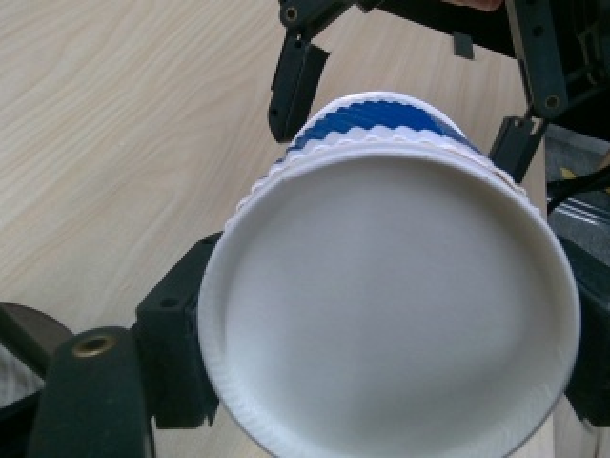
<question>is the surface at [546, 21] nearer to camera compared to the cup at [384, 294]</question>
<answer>No.</answer>
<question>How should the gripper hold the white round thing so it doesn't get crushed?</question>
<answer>Gently, with light even pressure</answer>
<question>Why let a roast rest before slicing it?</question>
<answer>Resting lets the juices settle back into the meat, so less runs out when you cut it.</answer>
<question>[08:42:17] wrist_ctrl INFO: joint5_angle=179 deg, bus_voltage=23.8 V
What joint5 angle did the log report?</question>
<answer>The log reported a joint5 angle of 179 degrees.</answer>
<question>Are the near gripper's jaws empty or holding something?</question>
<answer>Holding something</answer>
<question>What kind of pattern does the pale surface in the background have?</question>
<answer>Wood grain</answer>
